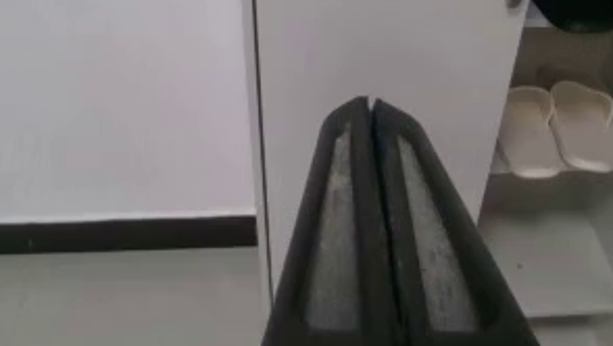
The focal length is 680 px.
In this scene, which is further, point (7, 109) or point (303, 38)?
point (7, 109)

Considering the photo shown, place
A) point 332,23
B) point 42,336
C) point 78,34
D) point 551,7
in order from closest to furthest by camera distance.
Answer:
point 332,23 → point 551,7 → point 78,34 → point 42,336

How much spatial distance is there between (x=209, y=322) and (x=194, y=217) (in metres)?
0.17

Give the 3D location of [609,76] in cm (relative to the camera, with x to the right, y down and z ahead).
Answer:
(41.2, -13.2, 91.7)

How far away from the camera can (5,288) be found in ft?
3.58

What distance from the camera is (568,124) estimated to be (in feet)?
2.76

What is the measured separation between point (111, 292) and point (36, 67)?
381 millimetres

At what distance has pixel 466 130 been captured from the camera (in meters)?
0.66

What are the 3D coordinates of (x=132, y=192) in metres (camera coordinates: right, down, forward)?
(-0.271, 0.030, 1.065)

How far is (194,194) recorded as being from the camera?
107.6 cm

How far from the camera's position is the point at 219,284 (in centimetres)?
109.7

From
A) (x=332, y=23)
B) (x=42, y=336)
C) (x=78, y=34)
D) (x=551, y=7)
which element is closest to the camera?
(x=332, y=23)

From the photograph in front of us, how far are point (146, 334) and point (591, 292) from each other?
0.64 meters

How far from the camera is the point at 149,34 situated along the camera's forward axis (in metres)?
0.87

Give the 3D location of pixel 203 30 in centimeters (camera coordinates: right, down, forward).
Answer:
(-13.3, -18.4, 87.2)

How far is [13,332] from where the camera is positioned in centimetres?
103.6

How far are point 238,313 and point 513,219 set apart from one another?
0.44 metres

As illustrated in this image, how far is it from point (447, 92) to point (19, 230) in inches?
30.39

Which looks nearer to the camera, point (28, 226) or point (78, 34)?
point (78, 34)

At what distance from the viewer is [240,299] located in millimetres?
1079

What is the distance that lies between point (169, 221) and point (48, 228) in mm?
193

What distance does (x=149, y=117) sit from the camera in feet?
3.17

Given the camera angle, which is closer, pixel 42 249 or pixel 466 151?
pixel 466 151
